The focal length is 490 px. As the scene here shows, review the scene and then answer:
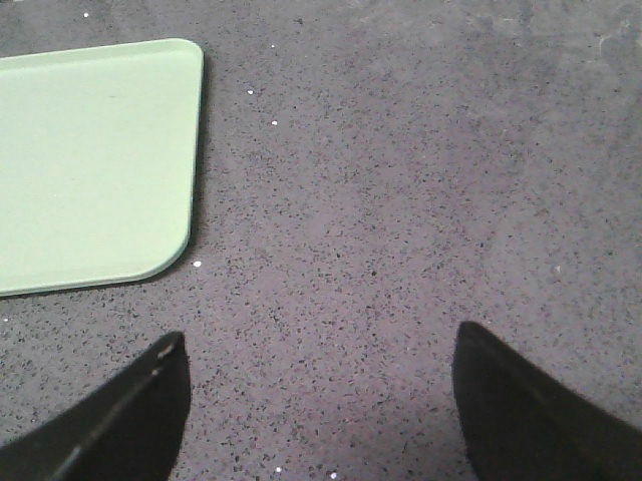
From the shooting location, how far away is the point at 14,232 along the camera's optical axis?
357 millimetres

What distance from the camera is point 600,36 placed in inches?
17.71

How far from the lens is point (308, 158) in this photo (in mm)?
385

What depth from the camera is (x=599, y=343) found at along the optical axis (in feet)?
0.920

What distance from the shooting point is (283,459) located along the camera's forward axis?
10.10 inches

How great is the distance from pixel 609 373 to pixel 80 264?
12.98 inches

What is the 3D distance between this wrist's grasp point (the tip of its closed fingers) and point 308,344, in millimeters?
180

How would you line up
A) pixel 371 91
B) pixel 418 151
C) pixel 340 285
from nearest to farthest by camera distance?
pixel 340 285 → pixel 418 151 → pixel 371 91

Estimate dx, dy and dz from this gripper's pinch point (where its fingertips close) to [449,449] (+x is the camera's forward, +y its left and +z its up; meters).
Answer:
(0.137, -0.064, -0.081)

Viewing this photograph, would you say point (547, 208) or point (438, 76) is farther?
point (438, 76)

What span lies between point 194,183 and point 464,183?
202mm

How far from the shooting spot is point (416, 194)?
1.164 ft

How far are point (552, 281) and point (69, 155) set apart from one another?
36.9 cm

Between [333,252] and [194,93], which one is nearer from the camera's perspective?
[333,252]

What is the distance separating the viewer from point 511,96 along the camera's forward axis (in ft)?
1.346

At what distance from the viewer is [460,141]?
1.257ft

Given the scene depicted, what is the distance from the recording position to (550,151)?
1.214ft

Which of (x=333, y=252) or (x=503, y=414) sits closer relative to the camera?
(x=503, y=414)

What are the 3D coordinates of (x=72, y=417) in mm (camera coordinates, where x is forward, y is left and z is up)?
(78, 38, -30)

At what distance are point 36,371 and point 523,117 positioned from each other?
385 mm

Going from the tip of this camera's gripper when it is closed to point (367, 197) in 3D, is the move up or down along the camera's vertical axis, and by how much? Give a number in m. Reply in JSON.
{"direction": "up", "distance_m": 0.054}

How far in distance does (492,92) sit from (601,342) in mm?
224

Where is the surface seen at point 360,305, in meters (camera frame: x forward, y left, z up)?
(0.306, -0.026, -0.047)

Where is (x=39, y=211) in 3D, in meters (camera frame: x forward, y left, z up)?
(0.368, 0.205, 0.012)

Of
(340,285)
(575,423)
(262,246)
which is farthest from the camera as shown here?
(262,246)

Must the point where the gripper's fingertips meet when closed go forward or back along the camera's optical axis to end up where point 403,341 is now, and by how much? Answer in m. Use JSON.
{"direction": "forward", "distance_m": 0.173}

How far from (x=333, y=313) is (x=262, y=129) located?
17.9 cm
